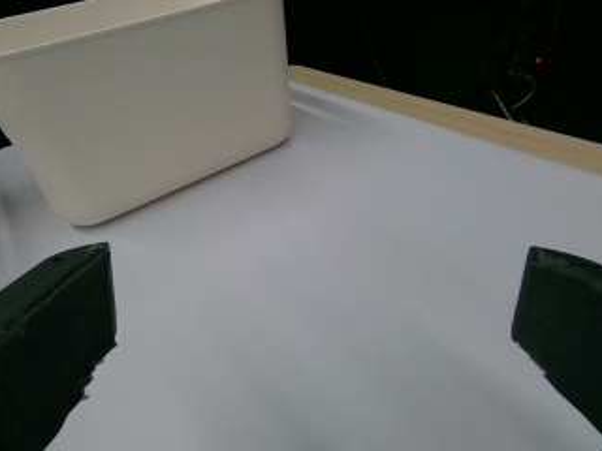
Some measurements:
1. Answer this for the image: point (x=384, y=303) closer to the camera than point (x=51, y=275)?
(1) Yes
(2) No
2
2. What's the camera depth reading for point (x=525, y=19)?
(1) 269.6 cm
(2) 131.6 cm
2
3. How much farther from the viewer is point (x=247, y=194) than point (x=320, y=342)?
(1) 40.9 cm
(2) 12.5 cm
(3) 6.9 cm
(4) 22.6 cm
2
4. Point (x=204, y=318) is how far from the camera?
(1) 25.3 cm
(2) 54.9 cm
1
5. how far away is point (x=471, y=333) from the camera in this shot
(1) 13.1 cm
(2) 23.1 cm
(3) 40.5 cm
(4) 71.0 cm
2
